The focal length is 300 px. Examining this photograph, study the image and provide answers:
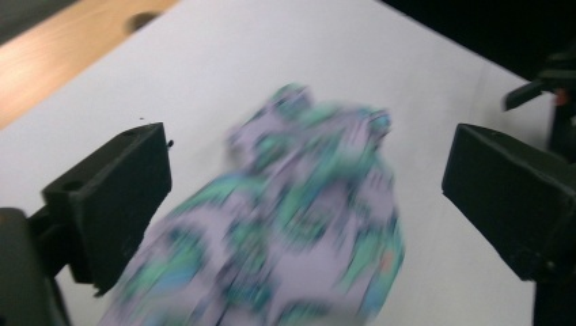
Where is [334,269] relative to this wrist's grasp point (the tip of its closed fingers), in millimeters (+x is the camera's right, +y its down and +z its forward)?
(28, 79, 99)

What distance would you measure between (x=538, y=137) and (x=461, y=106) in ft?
0.368

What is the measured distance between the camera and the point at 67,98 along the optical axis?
288 mm

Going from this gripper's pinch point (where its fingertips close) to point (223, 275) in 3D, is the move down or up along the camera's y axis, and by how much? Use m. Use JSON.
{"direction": "down", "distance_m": 0.080}

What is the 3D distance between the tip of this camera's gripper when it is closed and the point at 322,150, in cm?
12.3

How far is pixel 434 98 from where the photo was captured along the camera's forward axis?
384 mm

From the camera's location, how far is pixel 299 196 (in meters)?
0.219

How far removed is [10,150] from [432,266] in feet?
1.308

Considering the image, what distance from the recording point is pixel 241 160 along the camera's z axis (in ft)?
0.948

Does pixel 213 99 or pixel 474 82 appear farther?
pixel 474 82

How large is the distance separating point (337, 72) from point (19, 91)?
0.346 m

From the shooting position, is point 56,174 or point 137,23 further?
point 137,23

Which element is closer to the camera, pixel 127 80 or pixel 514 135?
pixel 127 80

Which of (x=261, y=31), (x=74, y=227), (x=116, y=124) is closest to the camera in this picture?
(x=74, y=227)

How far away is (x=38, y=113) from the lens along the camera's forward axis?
0.276 m

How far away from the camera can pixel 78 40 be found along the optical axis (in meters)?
0.345

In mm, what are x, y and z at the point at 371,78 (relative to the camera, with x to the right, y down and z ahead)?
(106, -109, 376)

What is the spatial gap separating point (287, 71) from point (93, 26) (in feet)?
0.806

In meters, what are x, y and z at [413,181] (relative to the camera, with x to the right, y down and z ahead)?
(0.136, 0.020, 0.320)

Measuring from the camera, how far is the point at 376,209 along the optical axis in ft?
0.769

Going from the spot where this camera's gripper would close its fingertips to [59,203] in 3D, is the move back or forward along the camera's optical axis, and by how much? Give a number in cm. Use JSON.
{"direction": "back", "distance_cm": 5.0}

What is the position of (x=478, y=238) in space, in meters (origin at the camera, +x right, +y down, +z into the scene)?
(0.199, 0.079, 0.306)

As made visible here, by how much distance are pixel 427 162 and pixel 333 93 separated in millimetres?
134

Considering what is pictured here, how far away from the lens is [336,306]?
0.203 metres

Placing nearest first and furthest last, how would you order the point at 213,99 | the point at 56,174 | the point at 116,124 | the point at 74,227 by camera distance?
1. the point at 74,227
2. the point at 56,174
3. the point at 116,124
4. the point at 213,99

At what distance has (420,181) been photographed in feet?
1.057
